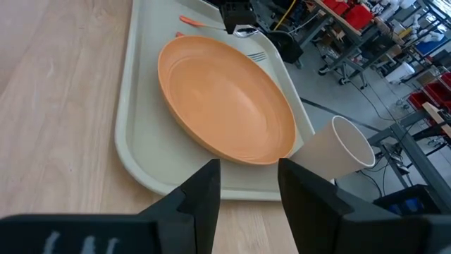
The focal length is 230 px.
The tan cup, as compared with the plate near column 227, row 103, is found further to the right in the image.
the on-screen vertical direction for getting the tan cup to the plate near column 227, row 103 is up
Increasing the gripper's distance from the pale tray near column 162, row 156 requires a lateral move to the right.
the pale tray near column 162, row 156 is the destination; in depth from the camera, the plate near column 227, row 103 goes closer
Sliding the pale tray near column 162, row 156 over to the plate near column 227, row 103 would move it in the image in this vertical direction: up.
